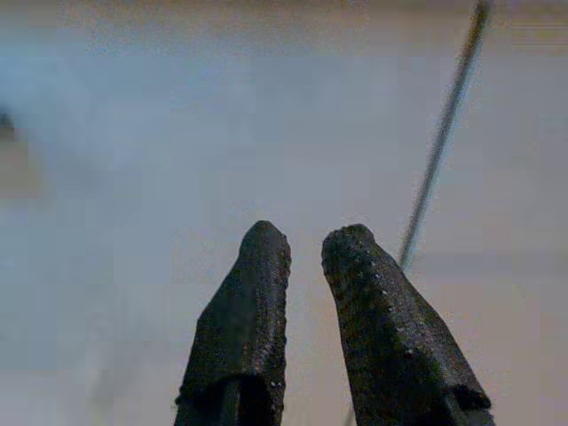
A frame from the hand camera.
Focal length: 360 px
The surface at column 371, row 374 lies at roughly 67 mm from the camera.
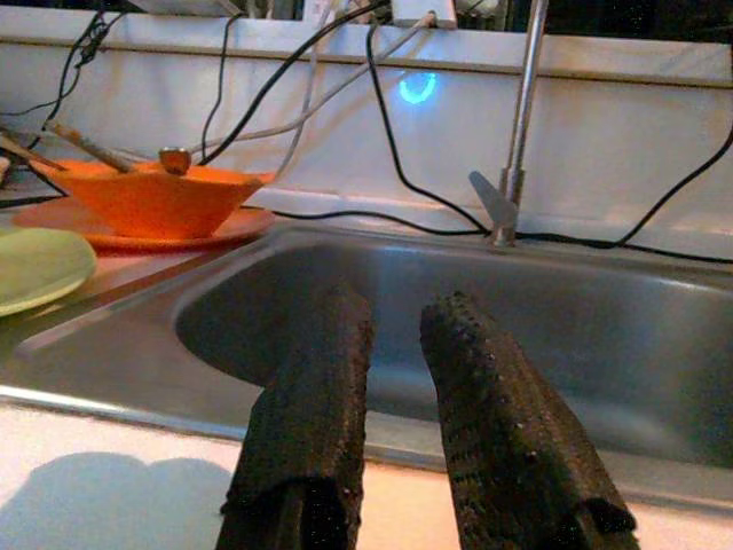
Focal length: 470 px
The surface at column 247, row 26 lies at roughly 541 mm from the camera.
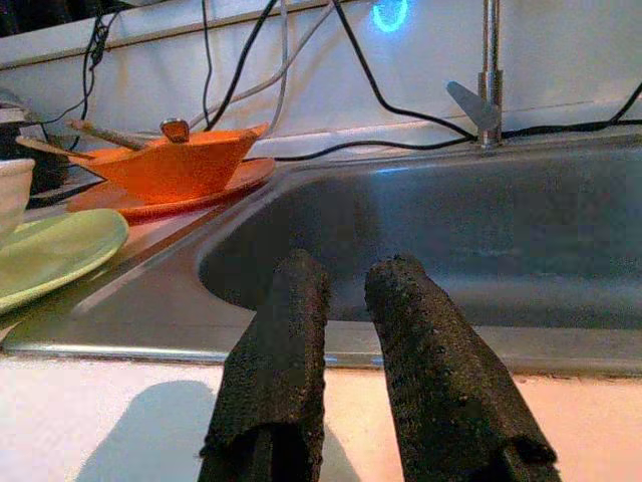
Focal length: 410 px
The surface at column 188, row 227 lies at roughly 322 mm from the camera.
